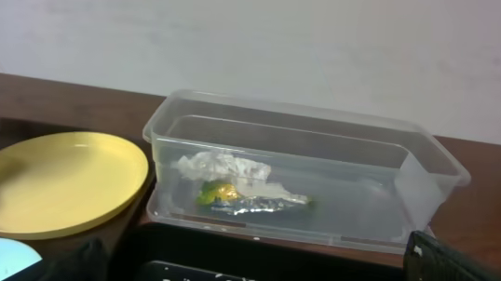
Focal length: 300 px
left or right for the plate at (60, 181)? Left.
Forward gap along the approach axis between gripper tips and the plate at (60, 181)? Around 23.1 cm.
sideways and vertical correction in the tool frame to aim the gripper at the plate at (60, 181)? Left 22.3 cm, down 11.0 cm.
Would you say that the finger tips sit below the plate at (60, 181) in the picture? Yes.
